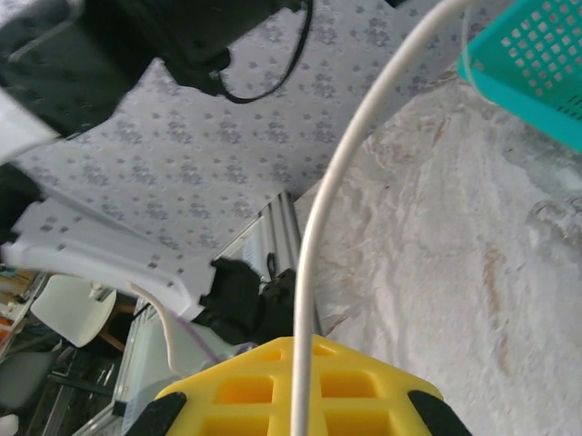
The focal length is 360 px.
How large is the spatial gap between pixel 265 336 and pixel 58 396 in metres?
3.48

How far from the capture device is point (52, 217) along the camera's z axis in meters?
0.35

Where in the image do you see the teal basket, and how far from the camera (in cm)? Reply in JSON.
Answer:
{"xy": [536, 64], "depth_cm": 36.0}

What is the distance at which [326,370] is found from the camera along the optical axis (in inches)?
2.83

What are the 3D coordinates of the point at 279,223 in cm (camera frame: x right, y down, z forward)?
(-2.4, 1.0, 66.6)

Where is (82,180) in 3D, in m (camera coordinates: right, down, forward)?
(-0.386, -0.070, 0.648)

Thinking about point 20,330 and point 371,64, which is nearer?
point 371,64

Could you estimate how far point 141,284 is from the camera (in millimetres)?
374

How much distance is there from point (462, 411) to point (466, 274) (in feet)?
0.41

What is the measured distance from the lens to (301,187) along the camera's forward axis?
73.1 cm

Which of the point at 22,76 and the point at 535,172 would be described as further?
the point at 535,172

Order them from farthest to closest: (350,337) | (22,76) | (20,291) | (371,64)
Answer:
1. (20,291)
2. (371,64)
3. (350,337)
4. (22,76)

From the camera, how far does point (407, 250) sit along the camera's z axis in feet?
1.38

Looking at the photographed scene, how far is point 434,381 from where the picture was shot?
32.1 cm

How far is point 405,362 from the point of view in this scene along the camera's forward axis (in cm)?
35.0

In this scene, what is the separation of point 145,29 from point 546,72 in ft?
1.28

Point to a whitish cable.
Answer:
(318, 209)

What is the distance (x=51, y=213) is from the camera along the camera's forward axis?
0.35 meters

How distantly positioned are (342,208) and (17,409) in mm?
2361
